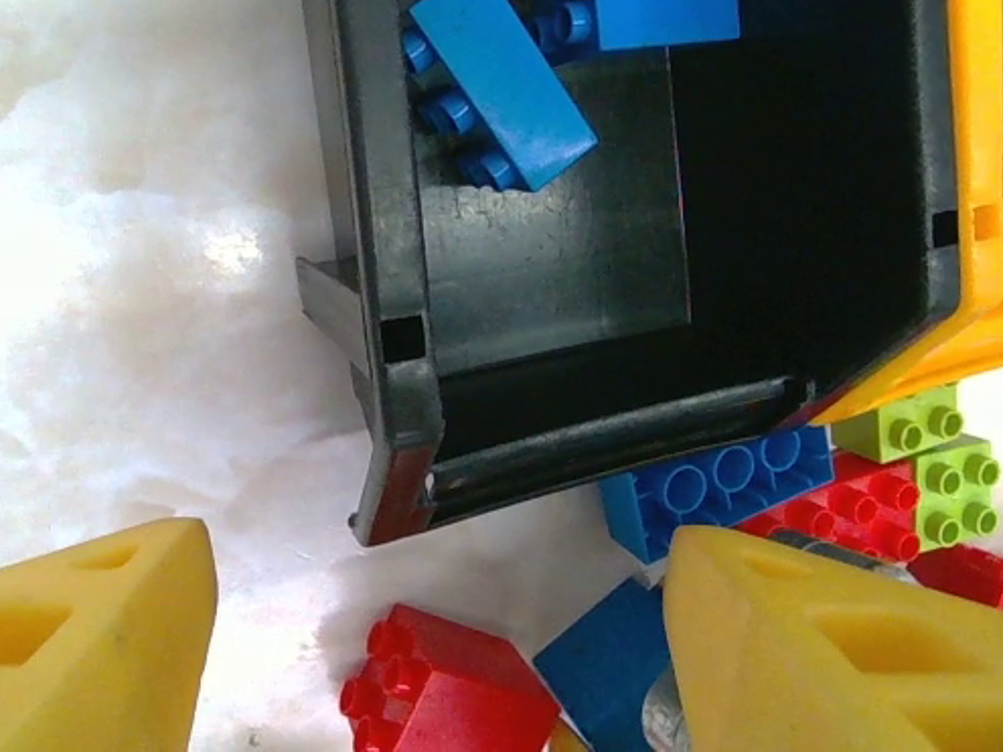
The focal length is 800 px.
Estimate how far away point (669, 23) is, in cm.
18.2
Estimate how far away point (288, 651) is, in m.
0.20
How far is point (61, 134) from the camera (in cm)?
17.6
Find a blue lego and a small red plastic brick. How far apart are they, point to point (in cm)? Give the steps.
Blue lego: pixel (525, 128), depth ≈ 17.3 cm
Small red plastic brick: pixel (440, 686), depth ≈ 18.4 cm
Offset in the image plane ≈ 12.8 cm
Depth offset = 18.4 - 17.3 = 1.1 cm
Distance = sqrt(offset in the image plane^2 + depth offset^2) = sqrt(12.8^2 + 1.1^2) = 12.8 cm
